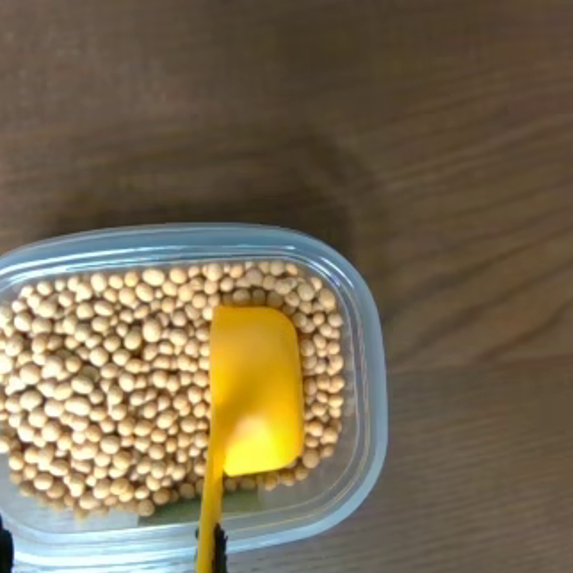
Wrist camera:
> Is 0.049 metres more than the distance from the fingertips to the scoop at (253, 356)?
no
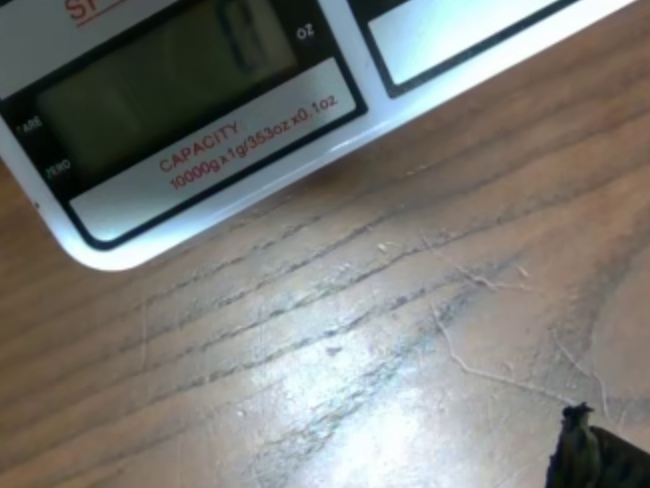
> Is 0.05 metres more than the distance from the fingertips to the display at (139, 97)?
no
